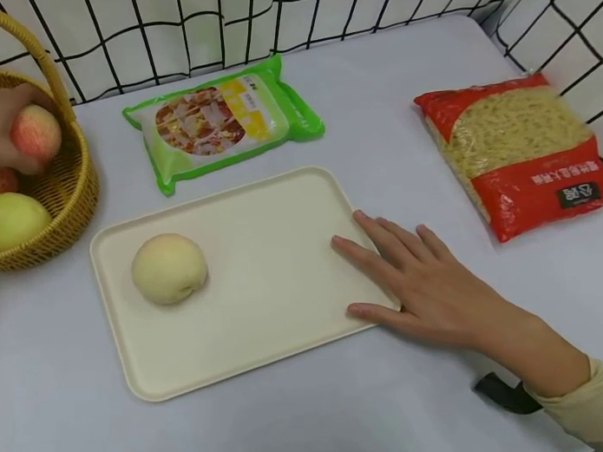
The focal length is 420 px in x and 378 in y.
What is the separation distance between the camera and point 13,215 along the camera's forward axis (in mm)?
370

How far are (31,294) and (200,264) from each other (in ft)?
0.632

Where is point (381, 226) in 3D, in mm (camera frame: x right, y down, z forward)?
(85, 1, 489)

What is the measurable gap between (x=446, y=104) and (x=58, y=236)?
486 mm

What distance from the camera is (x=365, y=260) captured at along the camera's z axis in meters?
0.475

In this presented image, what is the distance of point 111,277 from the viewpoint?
1.416 ft

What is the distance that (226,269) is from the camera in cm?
45.9

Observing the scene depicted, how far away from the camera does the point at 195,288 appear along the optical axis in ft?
1.408

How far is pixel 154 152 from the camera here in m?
0.486

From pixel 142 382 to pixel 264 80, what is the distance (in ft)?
1.385

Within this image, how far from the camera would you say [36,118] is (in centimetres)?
39.4

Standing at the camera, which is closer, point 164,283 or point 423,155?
point 164,283

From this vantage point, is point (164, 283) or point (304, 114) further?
point (304, 114)

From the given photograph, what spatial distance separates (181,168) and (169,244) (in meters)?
0.123

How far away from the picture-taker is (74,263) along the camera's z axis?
1.440 ft

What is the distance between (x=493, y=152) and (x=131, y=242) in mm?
438

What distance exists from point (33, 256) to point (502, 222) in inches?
20.16

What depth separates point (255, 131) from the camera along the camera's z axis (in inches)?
20.14

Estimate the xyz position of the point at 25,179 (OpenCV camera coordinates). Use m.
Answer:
(-0.323, -0.061, 0.449)

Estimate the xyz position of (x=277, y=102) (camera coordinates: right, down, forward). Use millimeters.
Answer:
(-31, -171, 529)
